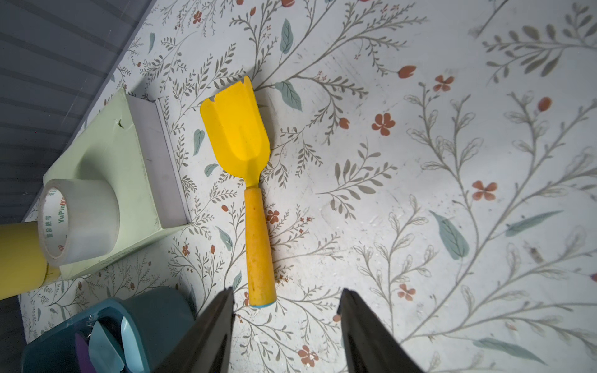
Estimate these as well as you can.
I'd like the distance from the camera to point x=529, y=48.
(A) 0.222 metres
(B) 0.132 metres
B
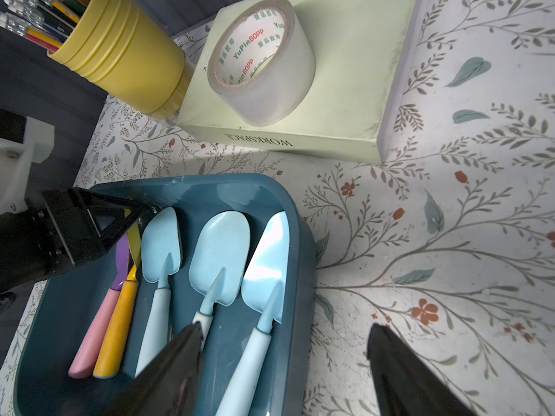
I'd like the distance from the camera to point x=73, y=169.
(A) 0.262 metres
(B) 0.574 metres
B
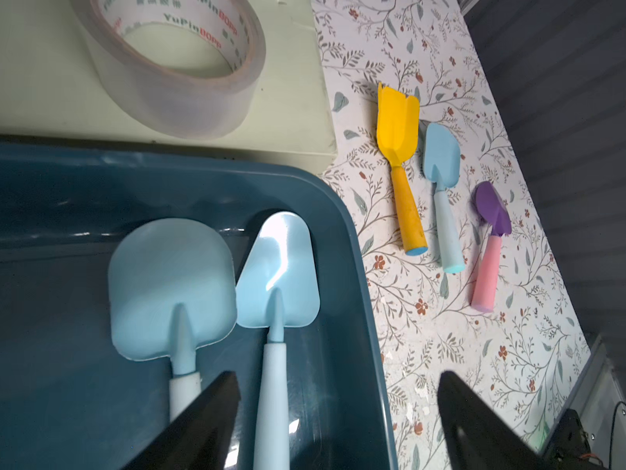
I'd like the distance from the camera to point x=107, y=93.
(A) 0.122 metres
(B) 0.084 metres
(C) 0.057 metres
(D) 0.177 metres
D
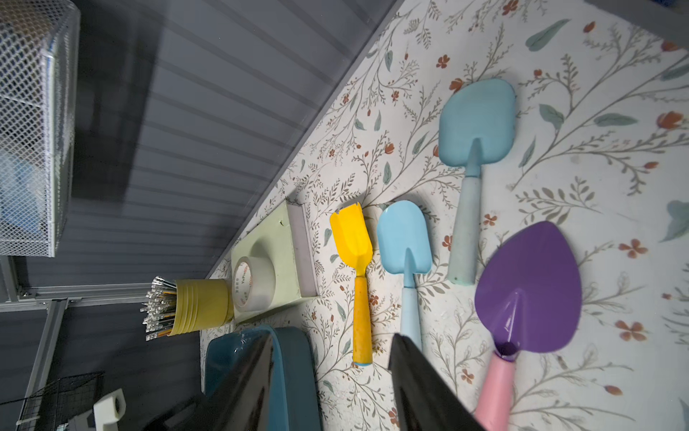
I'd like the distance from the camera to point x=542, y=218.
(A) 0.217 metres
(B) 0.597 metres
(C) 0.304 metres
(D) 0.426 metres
A
